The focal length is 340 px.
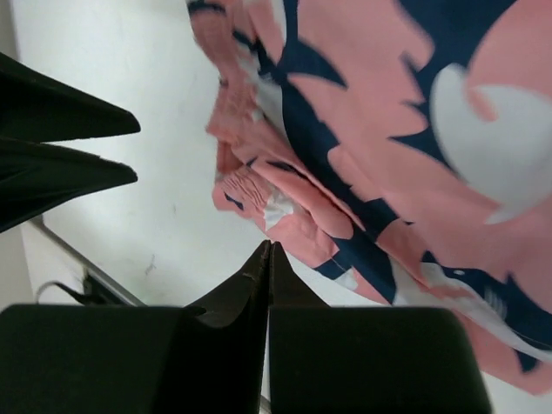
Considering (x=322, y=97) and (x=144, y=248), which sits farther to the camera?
(x=144, y=248)

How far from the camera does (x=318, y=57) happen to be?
160 mm

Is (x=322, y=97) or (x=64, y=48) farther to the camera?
(x=64, y=48)

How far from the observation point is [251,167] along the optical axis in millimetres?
217

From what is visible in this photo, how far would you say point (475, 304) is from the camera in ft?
0.577

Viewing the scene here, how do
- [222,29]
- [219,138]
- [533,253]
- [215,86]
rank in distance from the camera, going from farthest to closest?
1. [215,86]
2. [219,138]
3. [222,29]
4. [533,253]

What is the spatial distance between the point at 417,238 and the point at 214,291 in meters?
0.132

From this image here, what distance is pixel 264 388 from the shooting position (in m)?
0.065

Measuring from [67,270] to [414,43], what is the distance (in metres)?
0.591

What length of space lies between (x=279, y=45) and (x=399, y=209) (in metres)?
0.104

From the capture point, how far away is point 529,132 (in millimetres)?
129

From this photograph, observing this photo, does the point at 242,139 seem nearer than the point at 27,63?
Yes

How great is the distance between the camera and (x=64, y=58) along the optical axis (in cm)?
39.1

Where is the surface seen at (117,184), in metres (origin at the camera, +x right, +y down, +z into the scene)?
(-0.072, -0.010, 0.156)

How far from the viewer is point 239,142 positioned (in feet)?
0.761

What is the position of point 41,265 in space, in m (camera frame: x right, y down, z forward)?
(-0.413, 0.104, 0.607)

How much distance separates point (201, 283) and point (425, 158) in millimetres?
281

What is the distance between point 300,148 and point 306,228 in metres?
0.054

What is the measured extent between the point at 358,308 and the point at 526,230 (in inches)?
6.18

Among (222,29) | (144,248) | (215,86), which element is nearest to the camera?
(222,29)

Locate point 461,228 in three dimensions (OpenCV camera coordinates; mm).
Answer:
(92, 11, 166)

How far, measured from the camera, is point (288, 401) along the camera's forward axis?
2.9cm

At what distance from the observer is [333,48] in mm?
153
